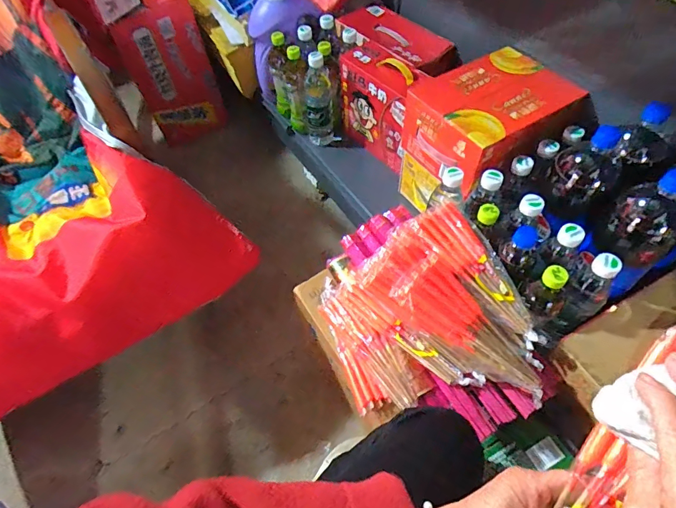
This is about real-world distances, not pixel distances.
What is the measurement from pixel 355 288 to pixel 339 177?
1.755ft

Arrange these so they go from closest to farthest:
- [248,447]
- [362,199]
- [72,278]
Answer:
1. [72,278]
2. [248,447]
3. [362,199]

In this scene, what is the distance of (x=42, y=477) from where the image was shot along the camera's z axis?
2.993ft

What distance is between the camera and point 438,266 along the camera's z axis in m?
0.621

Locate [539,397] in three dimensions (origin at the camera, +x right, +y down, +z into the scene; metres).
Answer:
(0.282, 0.200, 0.576)

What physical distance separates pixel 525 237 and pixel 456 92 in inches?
12.02

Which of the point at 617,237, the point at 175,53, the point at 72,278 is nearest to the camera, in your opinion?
the point at 617,237

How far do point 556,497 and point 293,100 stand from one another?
100.2cm

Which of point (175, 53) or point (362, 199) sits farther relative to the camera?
point (175, 53)

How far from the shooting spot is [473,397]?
61.8 cm

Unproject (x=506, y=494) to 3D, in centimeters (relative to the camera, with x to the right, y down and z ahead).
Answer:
(11.9, 17.0, 29.1)

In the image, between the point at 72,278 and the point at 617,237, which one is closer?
the point at 617,237

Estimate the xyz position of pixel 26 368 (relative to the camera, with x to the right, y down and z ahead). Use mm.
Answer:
(-545, 200, 722)

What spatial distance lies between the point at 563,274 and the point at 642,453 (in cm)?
36.0

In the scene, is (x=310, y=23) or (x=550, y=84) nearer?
(x=550, y=84)

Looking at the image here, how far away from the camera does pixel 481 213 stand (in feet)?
2.144

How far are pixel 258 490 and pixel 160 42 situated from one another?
4.588 feet

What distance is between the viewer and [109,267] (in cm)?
71.4

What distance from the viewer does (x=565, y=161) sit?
63.0 centimetres

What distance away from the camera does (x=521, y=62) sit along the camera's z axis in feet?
2.694

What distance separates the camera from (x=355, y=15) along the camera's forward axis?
111.3 centimetres

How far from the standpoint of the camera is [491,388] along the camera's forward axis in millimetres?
612

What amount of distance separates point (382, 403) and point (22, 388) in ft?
2.063
